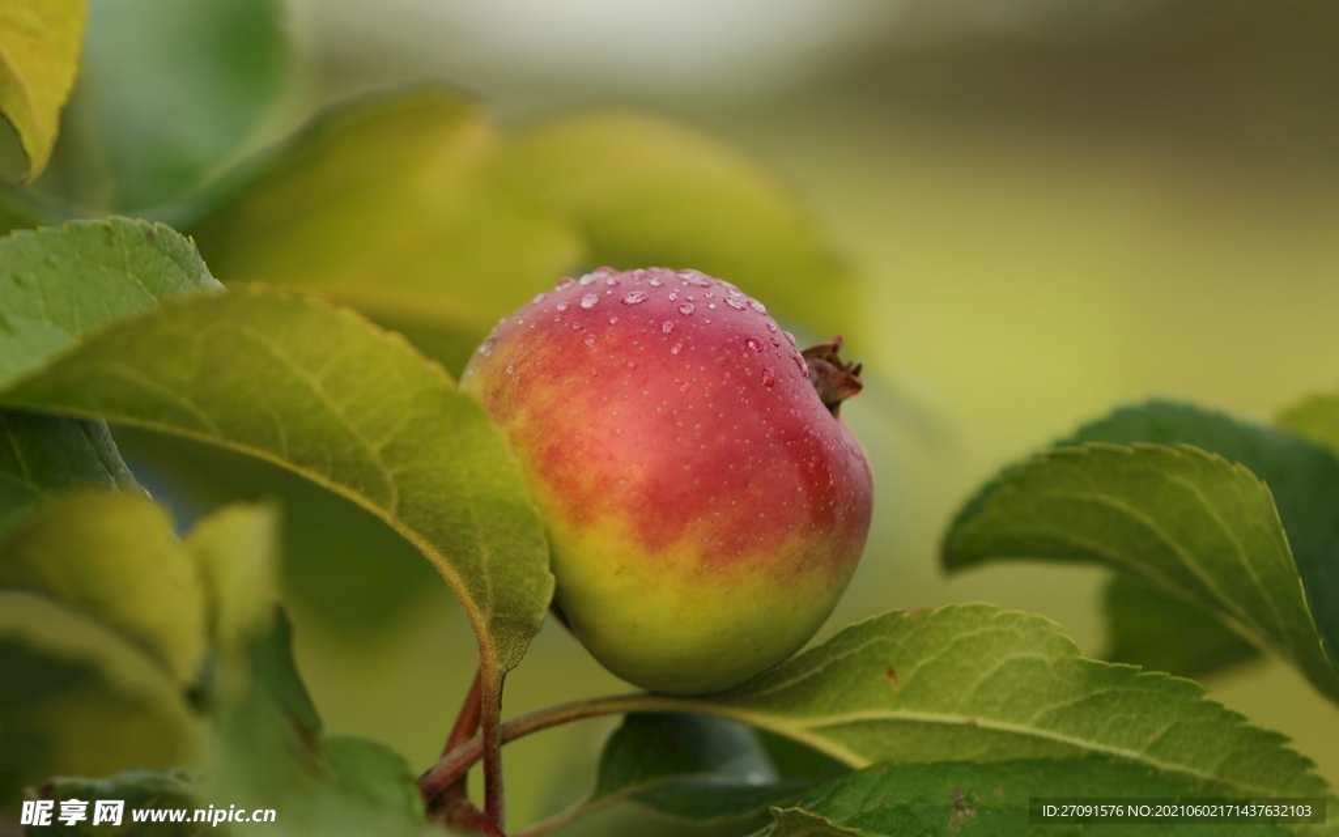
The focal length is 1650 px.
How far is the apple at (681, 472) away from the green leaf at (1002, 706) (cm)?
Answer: It comes to 4.8 cm.
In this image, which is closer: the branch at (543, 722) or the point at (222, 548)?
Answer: The point at (222, 548) is closer.
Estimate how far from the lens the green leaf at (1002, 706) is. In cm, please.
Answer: 19.6 cm, roughly.
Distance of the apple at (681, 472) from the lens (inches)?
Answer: That's 7.4 in.
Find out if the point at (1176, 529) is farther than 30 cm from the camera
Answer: No
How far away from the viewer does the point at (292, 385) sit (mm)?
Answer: Depth: 165 mm.
